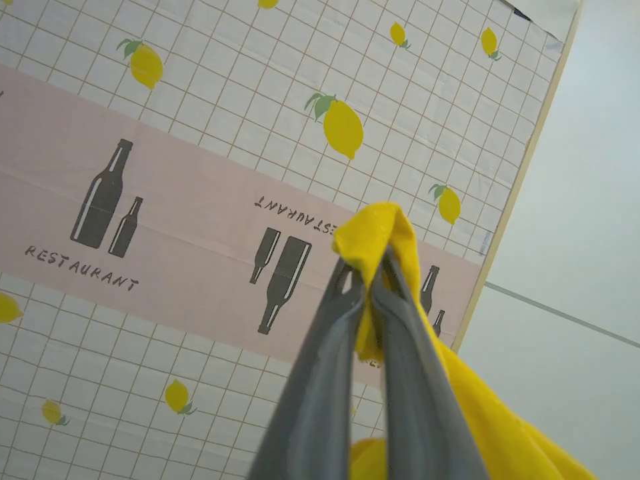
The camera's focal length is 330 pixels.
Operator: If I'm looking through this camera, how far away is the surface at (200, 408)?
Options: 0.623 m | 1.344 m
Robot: 0.623 m
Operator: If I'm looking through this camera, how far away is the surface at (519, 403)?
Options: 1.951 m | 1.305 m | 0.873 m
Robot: 0.873 m
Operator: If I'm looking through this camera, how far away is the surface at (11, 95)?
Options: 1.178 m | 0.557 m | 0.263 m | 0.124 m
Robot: 0.557 m
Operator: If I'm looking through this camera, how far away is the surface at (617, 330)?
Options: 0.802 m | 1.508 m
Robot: 0.802 m
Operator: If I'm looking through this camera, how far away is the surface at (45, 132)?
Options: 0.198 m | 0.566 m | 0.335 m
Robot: 0.566 m
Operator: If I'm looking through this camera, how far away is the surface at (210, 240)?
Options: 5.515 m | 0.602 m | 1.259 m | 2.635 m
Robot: 0.602 m
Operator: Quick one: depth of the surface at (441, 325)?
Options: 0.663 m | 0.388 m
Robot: 0.663 m
